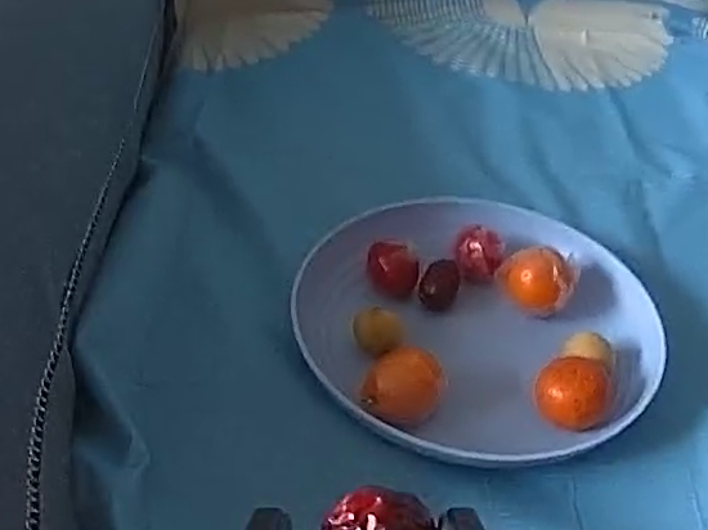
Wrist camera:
**Width across the plate, please.**
Roughly 20.0 cm

**distance camera the plate**
Roughly 51.7 cm

**Work out how far the wrinkly dark red fruit @ <442, 281> is from the camera's viewpoint.**
Roughly 53.0 cm

